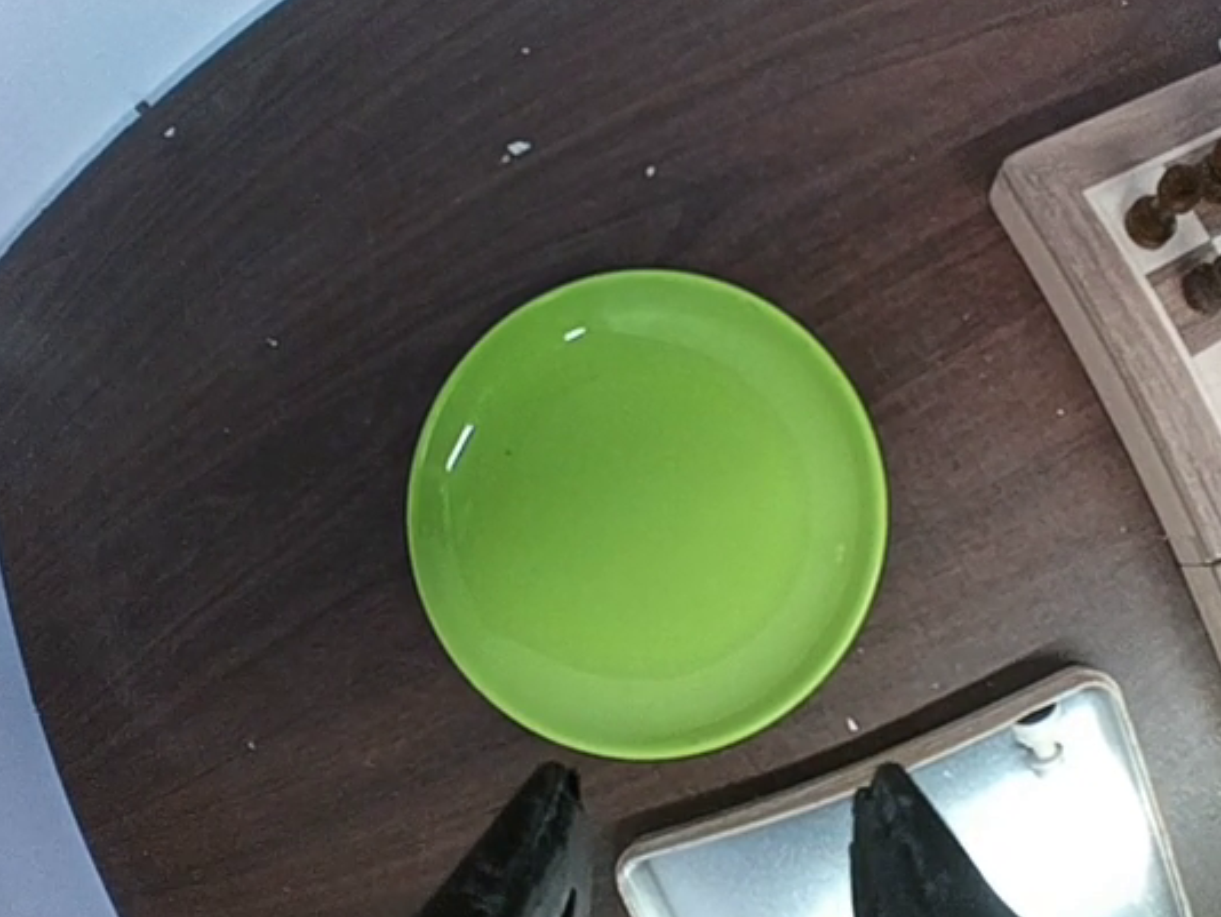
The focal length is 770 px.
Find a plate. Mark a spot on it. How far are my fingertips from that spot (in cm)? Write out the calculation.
Where the fingertips would meet: pixel (719, 800), depth ≈ 9.3 cm
Plate: pixel (645, 517), depth ≈ 24.0 cm
Ahead = object depth − fingertip depth = 24.0 − 9.3 = 14.7 cm
Right of the fingertips ≈ -2.2 cm
Down from the fingertips ≈ -1.6 cm
Distance = √(ahead² + right² + down²) = √(14.7² + (-2.2)² + (-1.6)²) = 14.9 cm
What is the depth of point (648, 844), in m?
0.216
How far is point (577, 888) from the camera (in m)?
0.083
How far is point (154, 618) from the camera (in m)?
0.266
